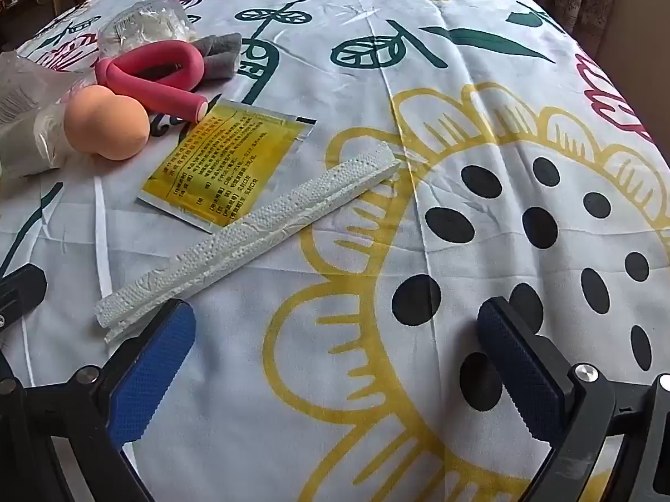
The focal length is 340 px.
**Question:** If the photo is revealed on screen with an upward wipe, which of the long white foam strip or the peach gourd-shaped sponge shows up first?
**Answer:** The long white foam strip

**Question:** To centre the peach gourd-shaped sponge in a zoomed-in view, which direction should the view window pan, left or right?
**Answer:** Left

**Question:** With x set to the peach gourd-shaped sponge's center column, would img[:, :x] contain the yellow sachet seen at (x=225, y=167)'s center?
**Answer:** No

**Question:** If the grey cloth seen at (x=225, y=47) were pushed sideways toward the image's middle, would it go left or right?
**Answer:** Right

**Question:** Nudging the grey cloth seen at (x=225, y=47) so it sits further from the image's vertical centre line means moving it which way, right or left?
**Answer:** Left

